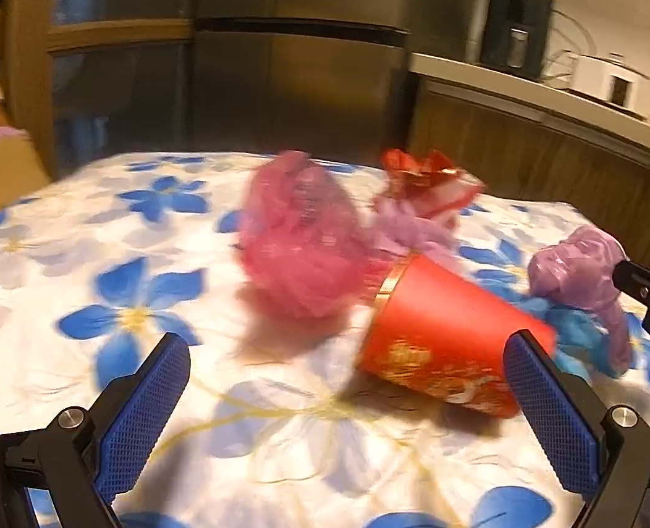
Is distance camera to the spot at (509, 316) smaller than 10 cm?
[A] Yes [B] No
B
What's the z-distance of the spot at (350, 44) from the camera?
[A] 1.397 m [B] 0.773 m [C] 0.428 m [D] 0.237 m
B
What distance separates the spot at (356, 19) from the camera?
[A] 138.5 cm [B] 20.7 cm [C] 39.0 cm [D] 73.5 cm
D
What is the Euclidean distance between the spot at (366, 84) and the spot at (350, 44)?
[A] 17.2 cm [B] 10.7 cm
B
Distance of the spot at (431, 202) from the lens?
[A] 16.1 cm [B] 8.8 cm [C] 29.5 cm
C
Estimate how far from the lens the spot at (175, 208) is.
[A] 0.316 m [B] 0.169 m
A
